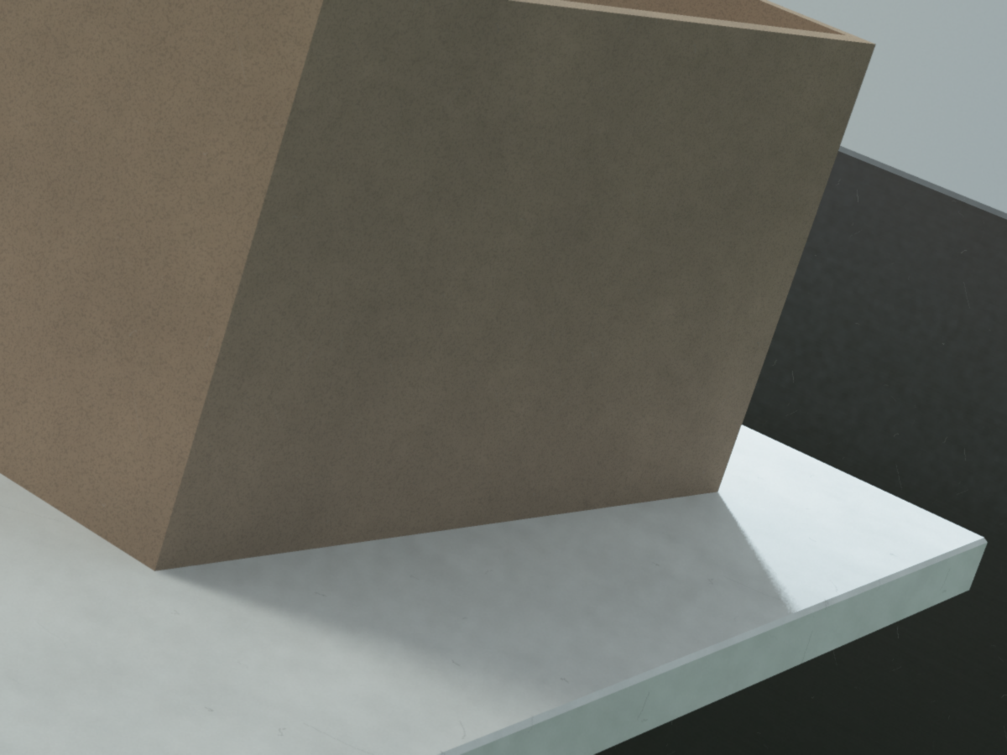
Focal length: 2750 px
1. How much more remote from the camera is the surface at (825, 80) than the surface at (221, 387)?
approx. 24.0 centimetres
2. I'd like the distance from the camera to the surface at (753, 423).
approx. 165.0 centimetres
3. What's the length of the vector from the surface at (184, 237) to the surface at (753, 423)?
approx. 74.2 centimetres
4. Given 50 centimetres, is the surface at (566, 156) nearer the camera than that?
no
5. Does the surface at (184, 237) fall at a range of less than 240 centimetres from the camera?
yes
6. what is distance of the surface at (40, 410) to the camera
approx. 100.5 centimetres
